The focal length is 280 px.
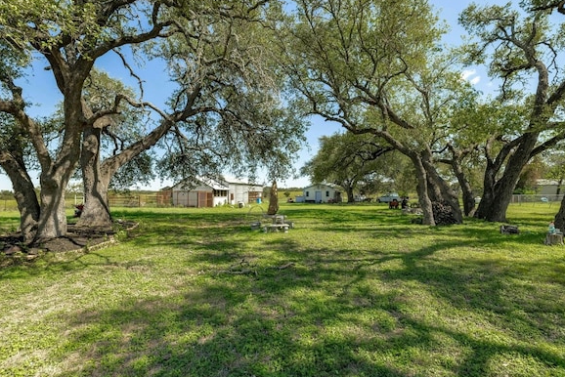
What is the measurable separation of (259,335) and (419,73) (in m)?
13.9

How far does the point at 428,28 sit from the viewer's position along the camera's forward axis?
416 inches

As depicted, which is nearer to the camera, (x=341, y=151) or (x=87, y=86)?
(x=87, y=86)

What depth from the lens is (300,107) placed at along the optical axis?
11907mm

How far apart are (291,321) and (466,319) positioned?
222 centimetres

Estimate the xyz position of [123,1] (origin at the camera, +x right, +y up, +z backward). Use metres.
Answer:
(-3.69, 4.34, -6.52)

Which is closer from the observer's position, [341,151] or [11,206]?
[341,151]

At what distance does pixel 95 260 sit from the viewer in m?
6.33

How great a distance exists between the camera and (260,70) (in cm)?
719

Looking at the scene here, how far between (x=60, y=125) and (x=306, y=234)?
11596mm

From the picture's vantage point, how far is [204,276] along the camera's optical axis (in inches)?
205

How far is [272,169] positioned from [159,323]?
29.6 ft

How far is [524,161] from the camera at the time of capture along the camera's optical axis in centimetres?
1238

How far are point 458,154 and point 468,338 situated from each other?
598 inches

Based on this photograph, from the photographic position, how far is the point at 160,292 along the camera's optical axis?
442 centimetres

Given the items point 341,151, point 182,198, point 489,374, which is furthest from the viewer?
point 182,198

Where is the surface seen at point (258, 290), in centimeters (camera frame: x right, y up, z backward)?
(-40, -168, -453)

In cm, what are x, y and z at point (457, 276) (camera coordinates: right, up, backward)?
(329, -167, -522)

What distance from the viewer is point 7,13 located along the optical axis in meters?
4.10

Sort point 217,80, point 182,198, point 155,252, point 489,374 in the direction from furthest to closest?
point 182,198, point 217,80, point 155,252, point 489,374

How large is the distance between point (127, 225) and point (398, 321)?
11.4m

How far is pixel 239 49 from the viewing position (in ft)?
24.2
